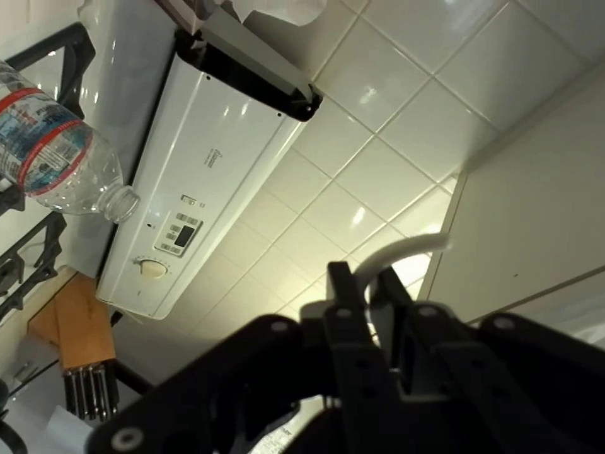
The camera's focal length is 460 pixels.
Prompt: How far into the scene is the surface at (109,134), counting from the camera?
(A) 13.8 inches
(B) 27.2 inches
Response: B

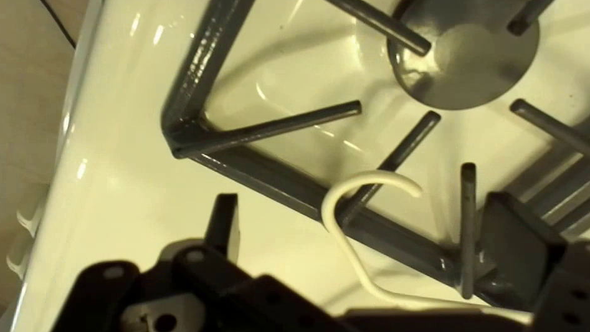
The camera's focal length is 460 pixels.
Prompt: How far into the scene is the surface at (260,200), counting from the camera?
(A) 25.4 inches
(B) 11.7 inches
Response: B

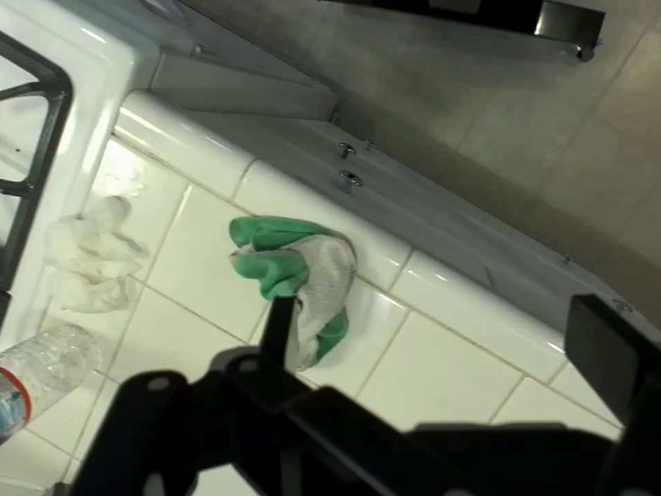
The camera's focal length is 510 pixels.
Prompt: How far into the scene is the surface at (460,252), counting from the camera?
(A) 8.2 inches
(B) 21.9 inches
(C) 5.0 inches
(D) 13.4 inches
Response: B

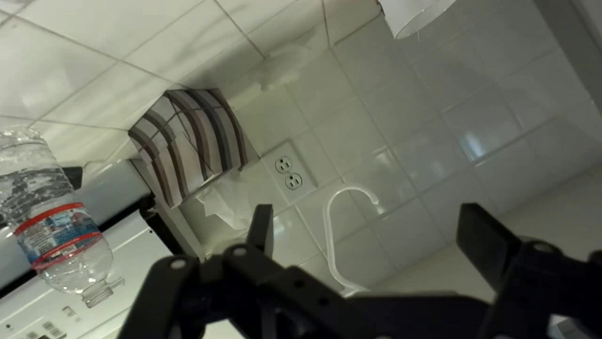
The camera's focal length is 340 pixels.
Prompt: How far into the scene is the surface at (462,137), counting from the camera?
(A) 13.6 inches
(B) 27.0 inches
Response: B

